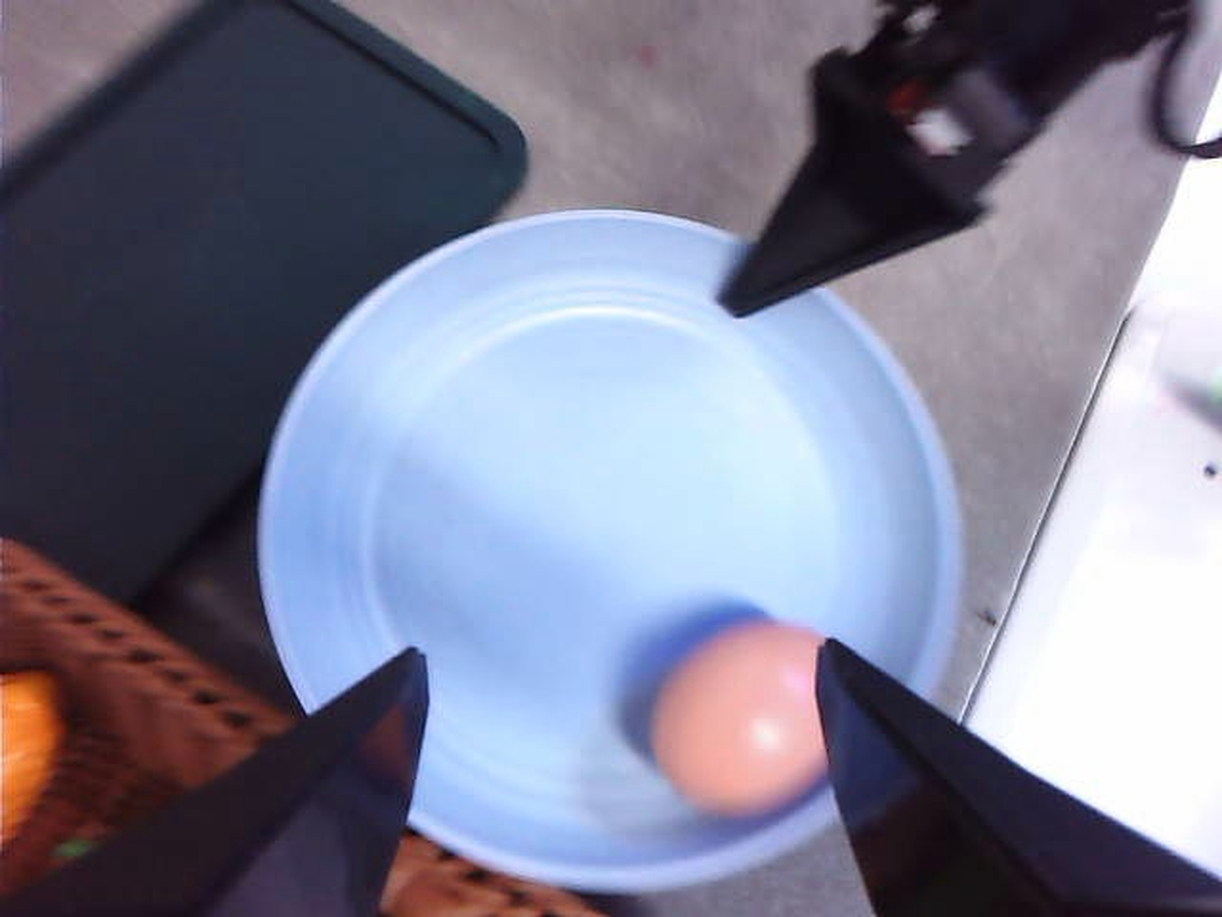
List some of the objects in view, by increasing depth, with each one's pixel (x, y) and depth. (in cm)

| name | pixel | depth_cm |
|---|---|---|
| orange vegetable | [33, 730] | 25.4 |
| brown wicker basket | [151, 723] | 25.5 |
| light blue plate | [543, 459] | 30.4 |
| dark green tray | [174, 251] | 35.1 |

